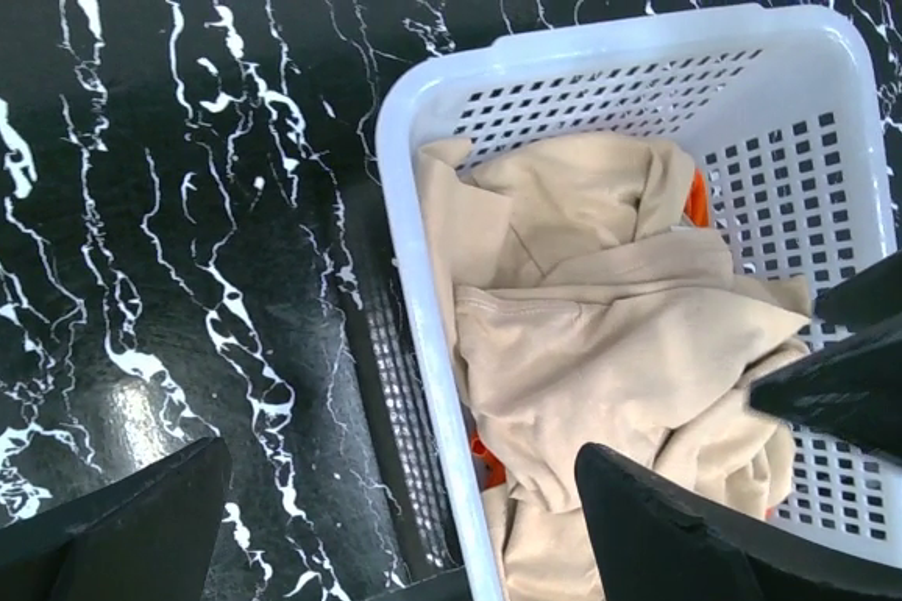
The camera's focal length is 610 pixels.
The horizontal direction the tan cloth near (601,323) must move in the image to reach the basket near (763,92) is right.
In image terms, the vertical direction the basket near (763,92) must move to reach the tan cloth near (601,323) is down.
